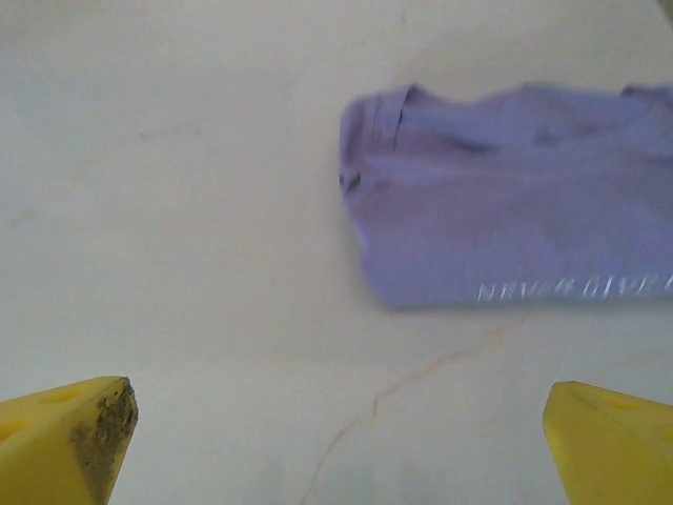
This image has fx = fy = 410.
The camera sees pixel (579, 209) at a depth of 21.6 cm.
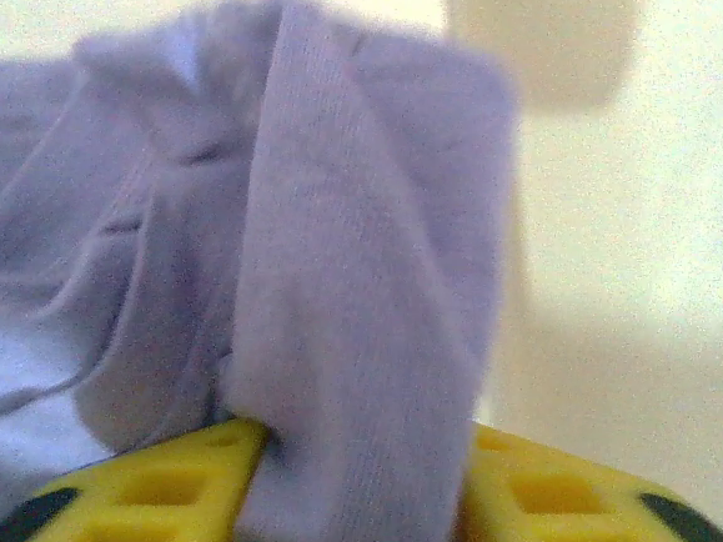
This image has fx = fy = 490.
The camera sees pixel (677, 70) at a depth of 14.1 cm.
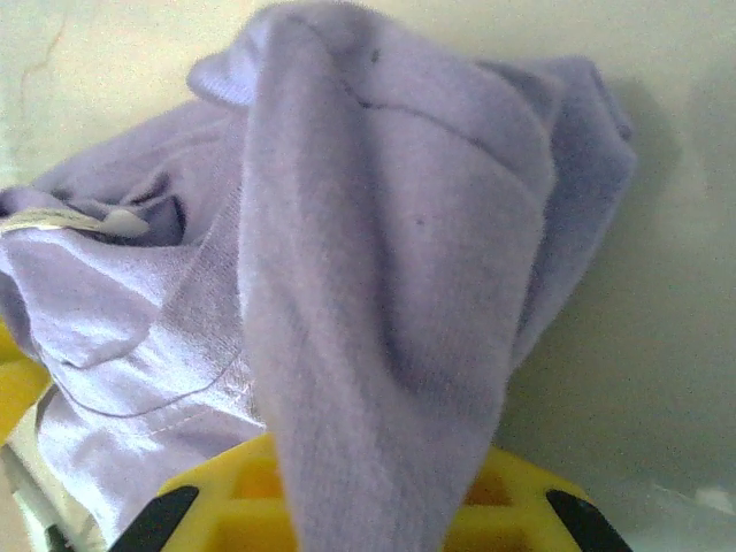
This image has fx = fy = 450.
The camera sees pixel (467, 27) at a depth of 8.4 cm.
